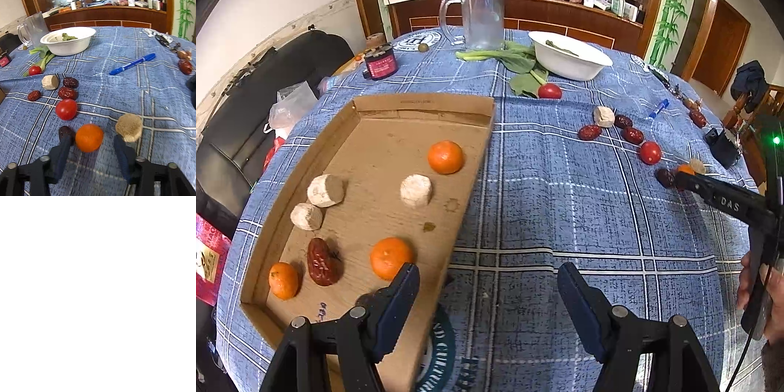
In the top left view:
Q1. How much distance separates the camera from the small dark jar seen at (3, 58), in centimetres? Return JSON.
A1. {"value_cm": 34.9}

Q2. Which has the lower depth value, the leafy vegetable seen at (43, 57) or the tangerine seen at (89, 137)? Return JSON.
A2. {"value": "tangerine"}

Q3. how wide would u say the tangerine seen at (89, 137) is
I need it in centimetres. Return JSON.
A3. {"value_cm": 3.0}

